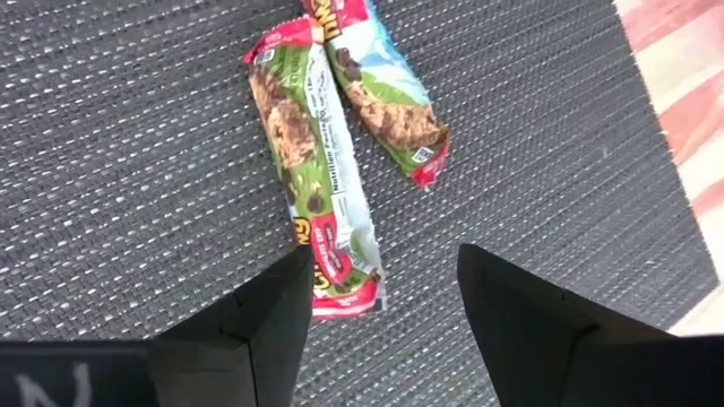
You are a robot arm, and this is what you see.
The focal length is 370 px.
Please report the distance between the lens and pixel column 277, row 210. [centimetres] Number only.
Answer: 17.2
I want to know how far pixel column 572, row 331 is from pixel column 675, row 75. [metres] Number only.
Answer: 0.294
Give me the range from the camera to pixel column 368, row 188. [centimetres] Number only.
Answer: 18.6
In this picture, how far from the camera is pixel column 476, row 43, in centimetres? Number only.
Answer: 20.7
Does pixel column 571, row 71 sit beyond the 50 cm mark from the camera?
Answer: No.
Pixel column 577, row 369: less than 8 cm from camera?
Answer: Yes.
